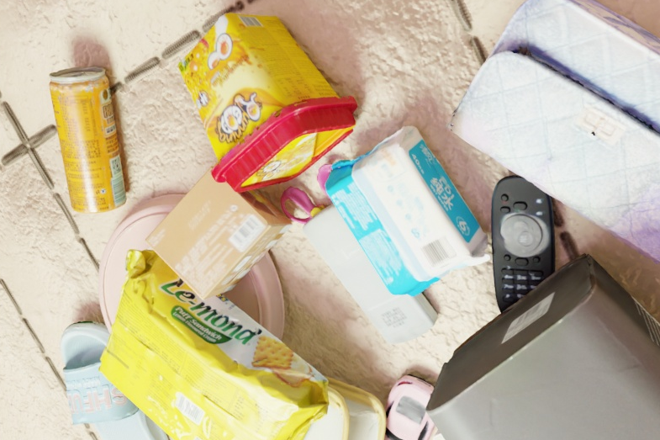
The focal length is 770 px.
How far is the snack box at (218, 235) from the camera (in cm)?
72.1
